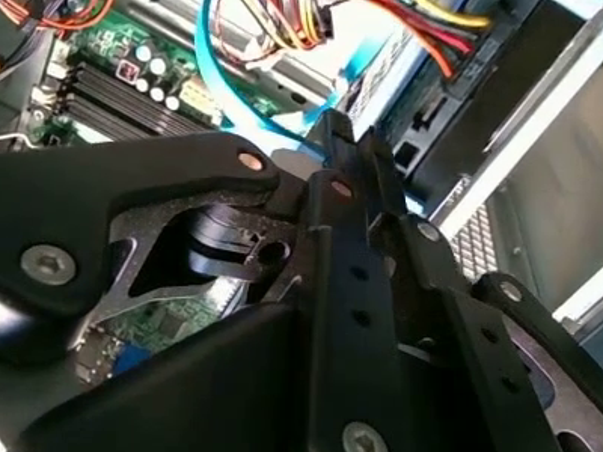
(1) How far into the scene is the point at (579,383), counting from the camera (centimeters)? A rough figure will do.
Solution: 10 cm.
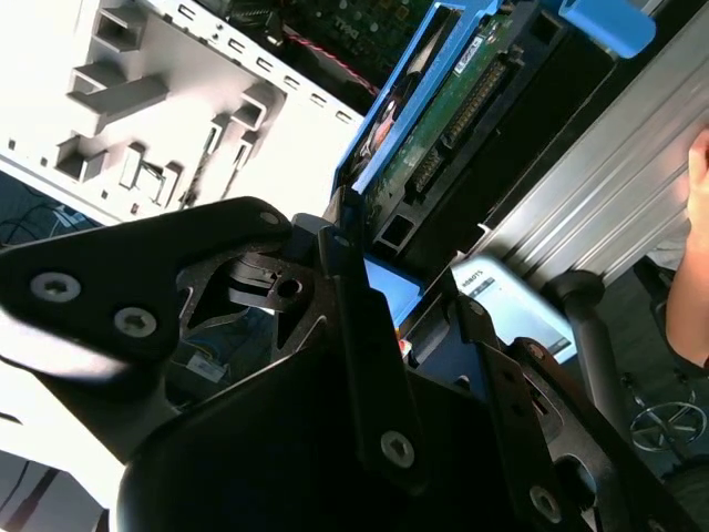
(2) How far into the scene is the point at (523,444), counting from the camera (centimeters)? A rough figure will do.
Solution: 8 cm.
